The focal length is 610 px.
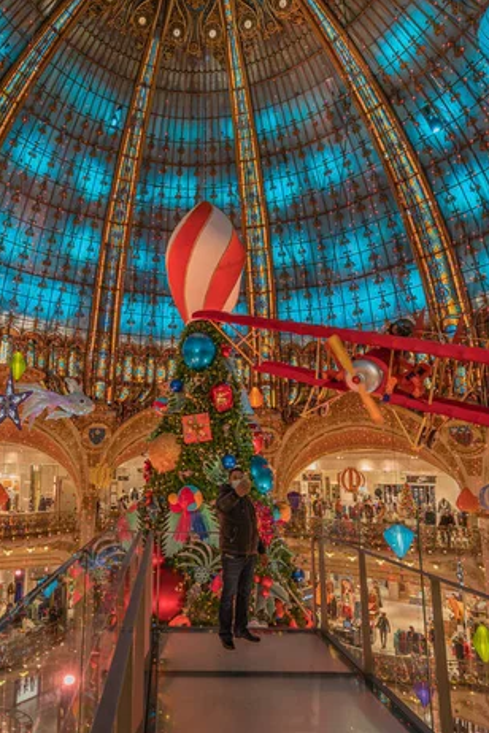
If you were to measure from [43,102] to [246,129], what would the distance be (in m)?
8.21

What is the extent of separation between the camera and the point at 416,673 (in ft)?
15.5

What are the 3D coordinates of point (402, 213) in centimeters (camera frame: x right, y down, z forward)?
(613, -595, 2321)

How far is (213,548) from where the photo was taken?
7.89 meters

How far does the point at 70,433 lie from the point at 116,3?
16594 mm

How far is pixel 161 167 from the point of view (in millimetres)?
27124

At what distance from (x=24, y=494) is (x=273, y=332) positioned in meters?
15.2

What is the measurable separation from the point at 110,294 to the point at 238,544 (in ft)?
75.1

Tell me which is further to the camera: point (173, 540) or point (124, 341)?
point (124, 341)

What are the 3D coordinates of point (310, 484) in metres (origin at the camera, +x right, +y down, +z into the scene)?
(3.34, 5.96, 30.78)

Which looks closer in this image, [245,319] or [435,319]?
[245,319]

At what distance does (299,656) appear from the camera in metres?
5.67

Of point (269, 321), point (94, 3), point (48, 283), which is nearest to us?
point (269, 321)

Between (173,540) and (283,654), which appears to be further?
(173,540)

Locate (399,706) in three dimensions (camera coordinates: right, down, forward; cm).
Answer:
(113, 247, 447)

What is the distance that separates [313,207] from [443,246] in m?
6.14

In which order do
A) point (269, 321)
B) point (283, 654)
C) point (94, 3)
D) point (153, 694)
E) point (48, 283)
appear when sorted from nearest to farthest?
point (153, 694) → point (283, 654) → point (269, 321) → point (94, 3) → point (48, 283)

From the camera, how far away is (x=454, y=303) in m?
22.9

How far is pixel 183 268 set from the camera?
9.96 m

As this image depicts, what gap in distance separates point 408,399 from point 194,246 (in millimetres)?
4189

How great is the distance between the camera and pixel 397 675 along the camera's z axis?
5.16 metres

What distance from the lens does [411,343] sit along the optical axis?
272 inches

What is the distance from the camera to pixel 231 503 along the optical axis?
18.2ft
